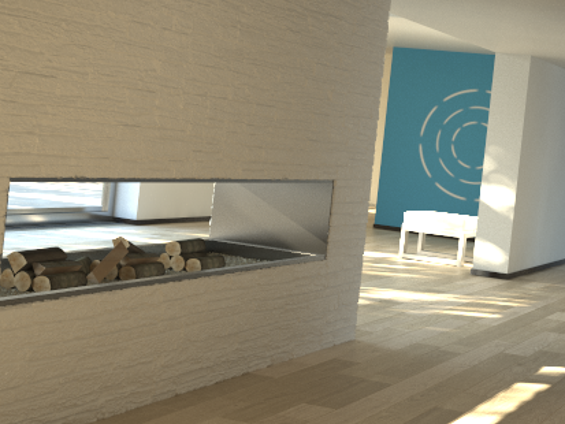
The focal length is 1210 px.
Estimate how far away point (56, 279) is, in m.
4.535
